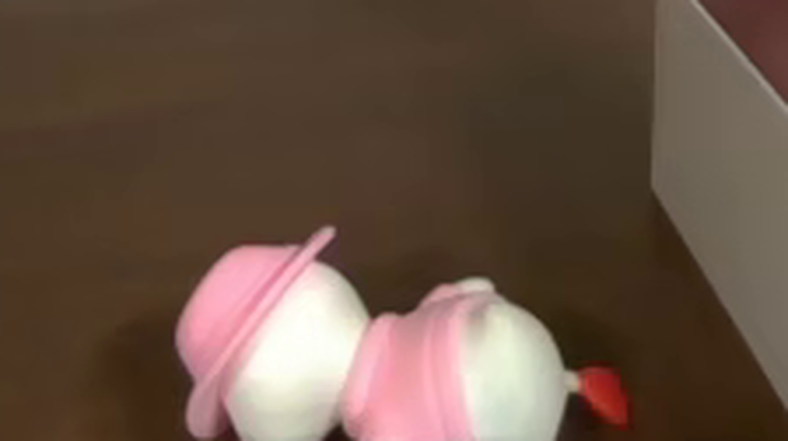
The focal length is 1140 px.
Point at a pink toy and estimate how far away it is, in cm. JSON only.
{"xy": [439, 379], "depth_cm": 28.4}
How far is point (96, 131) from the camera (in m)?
0.479
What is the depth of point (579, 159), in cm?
43.7
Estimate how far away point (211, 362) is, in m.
0.297
